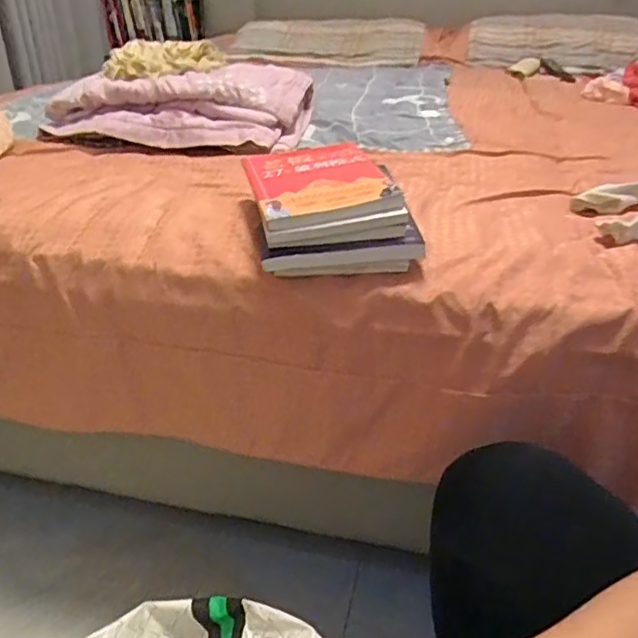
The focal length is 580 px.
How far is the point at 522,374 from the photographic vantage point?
595mm

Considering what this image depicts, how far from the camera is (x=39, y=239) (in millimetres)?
712

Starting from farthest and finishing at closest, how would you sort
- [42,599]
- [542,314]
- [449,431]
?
1. [42,599]
2. [449,431]
3. [542,314]

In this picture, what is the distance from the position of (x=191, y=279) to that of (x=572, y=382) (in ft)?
1.382

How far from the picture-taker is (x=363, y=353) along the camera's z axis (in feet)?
2.065

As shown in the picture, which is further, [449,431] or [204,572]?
[204,572]

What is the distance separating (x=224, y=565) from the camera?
91.7 cm

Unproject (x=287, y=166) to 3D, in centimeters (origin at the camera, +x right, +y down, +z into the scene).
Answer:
(-3.9, -18.8, 71.9)

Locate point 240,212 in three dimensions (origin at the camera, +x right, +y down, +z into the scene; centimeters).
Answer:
(-9.9, -13.4, 73.5)

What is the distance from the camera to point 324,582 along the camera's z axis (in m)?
0.893

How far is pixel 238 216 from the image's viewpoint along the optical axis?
72.4cm

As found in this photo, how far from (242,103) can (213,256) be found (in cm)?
47.9

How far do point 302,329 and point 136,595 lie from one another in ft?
1.668

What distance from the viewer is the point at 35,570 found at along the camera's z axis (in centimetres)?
89.4

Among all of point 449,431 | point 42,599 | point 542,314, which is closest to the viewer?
point 542,314

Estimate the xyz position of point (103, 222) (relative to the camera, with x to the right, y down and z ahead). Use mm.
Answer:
(-267, -120, 726)

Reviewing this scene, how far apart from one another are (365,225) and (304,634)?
41.1 centimetres

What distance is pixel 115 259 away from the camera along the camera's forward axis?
68.4 cm

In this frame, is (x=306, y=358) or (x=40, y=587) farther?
(x=40, y=587)

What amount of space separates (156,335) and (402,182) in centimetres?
42.4

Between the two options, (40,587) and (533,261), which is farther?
(40,587)

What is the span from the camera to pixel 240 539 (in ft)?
3.114

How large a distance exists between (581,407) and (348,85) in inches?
56.41
